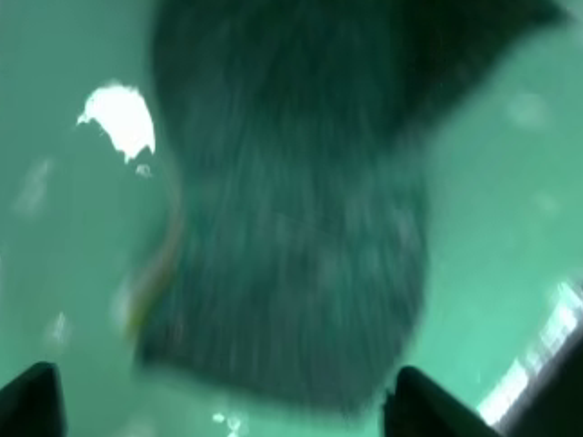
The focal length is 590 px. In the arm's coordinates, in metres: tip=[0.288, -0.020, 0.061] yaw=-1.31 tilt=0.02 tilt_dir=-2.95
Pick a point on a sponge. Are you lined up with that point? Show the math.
Sponge: pixel (295, 172)
Spot straight below the gripper: (220, 252)
Offset right in the image ≈ 0.016 m
Offset up in the image ≈ 0.020 m
Image right, in the arm's axes = (cos(yaw), sin(yaw)) = (cos(-1.31), sin(-1.31)) = (0.258, -0.966)
Image up, in the arm's axes = (-sin(yaw), cos(yaw)) = (0.966, 0.258)
Move = offset right × image right + offset up × image up = 0.016 × (0.258, -0.966) + 0.020 × (0.966, 0.258) = (0.023, -0.010) m
Goal = tip + move = (0.288, -0.020) + (0.023, -0.010) = (0.311, -0.030) m
Length of the move = √(0.023² + (-0.010)²) = 0.025 m
Lined up (within 0.02 m)? 0.025 ≥ 0.02, so no
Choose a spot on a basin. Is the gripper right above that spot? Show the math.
Basin: pixel (547, 116)
Spot straight below the gripper: (220, 252)
Offset right in the image ≈ 0.077 m
Offset up in the image ≈ 0.026 m
Image right, in the arm's axes = (cos(yaw), sin(yaw)) = (cos(-1.31), sin(-1.31)) = (0.258, -0.966)
Image up, in the arm's axes = (-sin(yaw), cos(yaw)) = (0.966, 0.258)
Move = offset right × image right + offset up × image up = 0.077 × (0.258, -0.966) + 0.026 × (0.966, 0.258) = (0.045, -0.068) m
Goal = tip + move = (0.288, -0.020) + (0.045, -0.068) = (0.333, -0.088) m
Length of the move = √(0.045² + (-0.068)²) = 0.082 m
Lined up (within 0.02 m)? 0.082 ≥ 0.02, so no
